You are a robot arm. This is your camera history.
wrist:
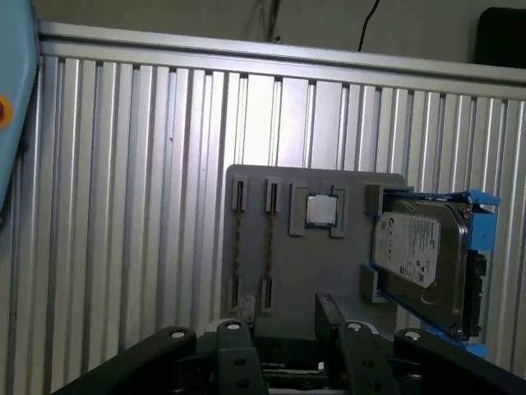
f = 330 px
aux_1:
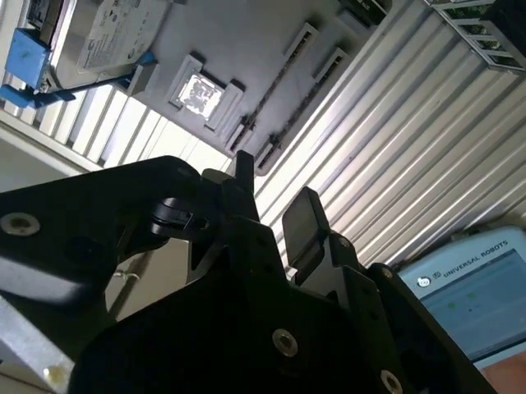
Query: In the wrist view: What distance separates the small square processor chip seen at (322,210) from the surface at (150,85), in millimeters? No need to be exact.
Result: 235
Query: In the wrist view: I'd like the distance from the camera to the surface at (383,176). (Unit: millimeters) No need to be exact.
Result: 376
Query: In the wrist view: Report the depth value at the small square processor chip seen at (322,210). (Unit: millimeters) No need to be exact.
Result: 358
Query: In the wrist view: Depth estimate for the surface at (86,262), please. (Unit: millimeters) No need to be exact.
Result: 362
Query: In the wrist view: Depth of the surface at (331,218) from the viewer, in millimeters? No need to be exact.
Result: 360
